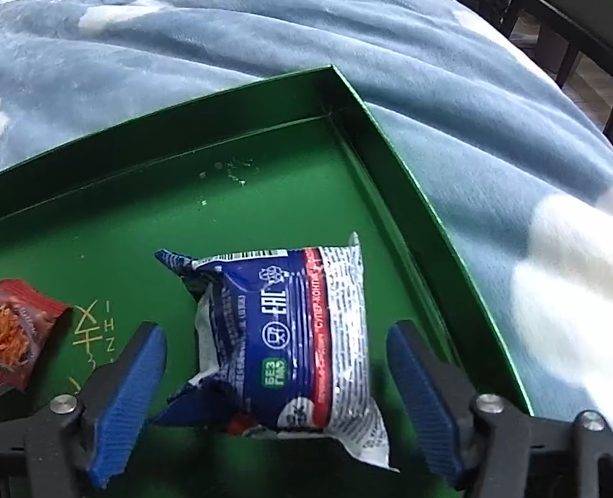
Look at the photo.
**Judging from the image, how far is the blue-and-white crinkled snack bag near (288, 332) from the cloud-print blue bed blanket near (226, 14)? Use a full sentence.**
Measured in 3D, the distance from the blue-and-white crinkled snack bag near (288, 332) to the cloud-print blue bed blanket near (226, 14) is 282 mm.

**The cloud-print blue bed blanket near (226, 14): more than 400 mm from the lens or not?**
No.

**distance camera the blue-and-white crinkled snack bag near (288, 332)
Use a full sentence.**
Measured from the camera, the blue-and-white crinkled snack bag near (288, 332) is 103 mm away.

